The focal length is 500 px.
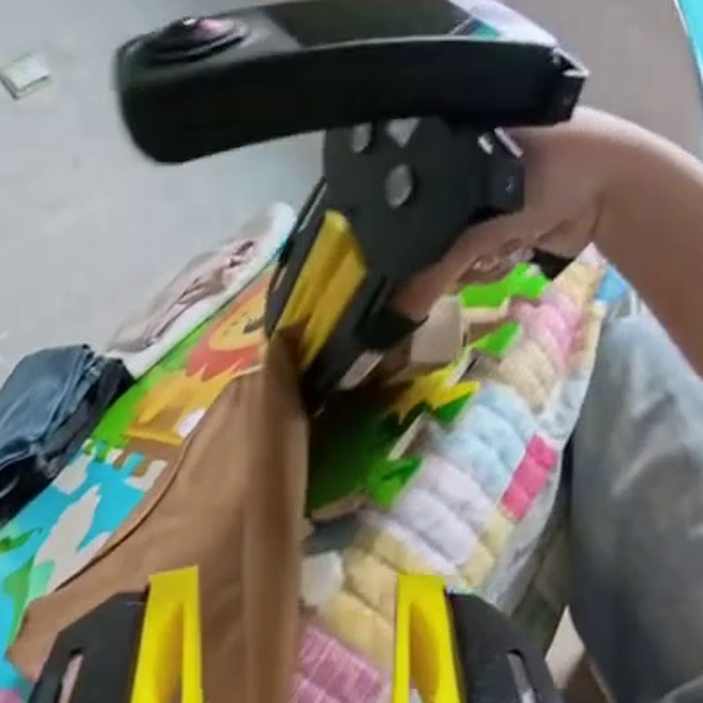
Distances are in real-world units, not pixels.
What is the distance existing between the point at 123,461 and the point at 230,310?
404 millimetres

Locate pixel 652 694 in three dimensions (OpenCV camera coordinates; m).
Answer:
(0.301, 0.287, 0.351)

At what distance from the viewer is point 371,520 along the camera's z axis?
34.9cm

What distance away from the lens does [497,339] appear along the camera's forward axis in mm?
466

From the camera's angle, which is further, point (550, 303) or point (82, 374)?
point (82, 374)

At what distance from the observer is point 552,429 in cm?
45.8

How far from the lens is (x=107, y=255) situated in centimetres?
131.7

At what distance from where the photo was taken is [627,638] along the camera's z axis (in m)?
0.405

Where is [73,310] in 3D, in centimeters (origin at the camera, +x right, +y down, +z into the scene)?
(-71.1, -15.4, 124.2)

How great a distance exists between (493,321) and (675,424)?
0.201 m

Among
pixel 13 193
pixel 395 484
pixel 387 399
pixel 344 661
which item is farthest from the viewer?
pixel 13 193

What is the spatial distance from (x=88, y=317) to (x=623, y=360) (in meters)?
1.239

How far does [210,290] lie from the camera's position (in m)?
1.044

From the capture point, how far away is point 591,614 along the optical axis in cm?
46.1

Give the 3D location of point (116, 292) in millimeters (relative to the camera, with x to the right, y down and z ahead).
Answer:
(-626, -196, 1332)

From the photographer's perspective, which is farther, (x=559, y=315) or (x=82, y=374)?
(x=82, y=374)

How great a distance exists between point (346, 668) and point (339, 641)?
0.066ft

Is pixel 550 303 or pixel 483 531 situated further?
pixel 550 303

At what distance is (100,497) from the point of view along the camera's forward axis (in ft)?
1.981

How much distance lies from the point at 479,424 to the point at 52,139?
135.8 centimetres

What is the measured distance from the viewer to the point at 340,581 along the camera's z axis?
317 mm

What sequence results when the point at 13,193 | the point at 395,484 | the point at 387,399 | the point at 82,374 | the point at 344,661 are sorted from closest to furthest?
the point at 344,661, the point at 395,484, the point at 387,399, the point at 82,374, the point at 13,193

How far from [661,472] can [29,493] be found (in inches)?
37.46
